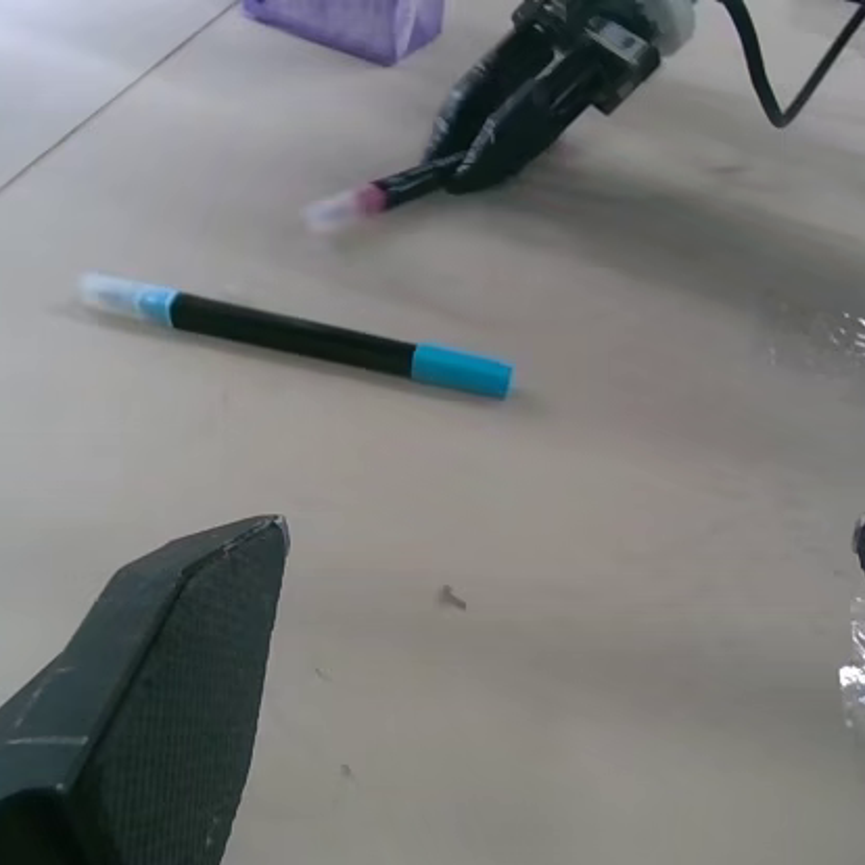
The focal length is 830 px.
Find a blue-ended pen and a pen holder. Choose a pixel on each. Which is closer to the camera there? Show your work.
Blue-ended pen: pixel (157, 304), depth ≈ 26.5 cm
Pen holder: pixel (381, 32), depth ≈ 40.3 cm
Compare the depths: 26.5 < 40.3
Answer: blue-ended pen
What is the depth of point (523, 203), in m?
0.35
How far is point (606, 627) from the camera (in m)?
0.22
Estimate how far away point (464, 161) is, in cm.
33.9
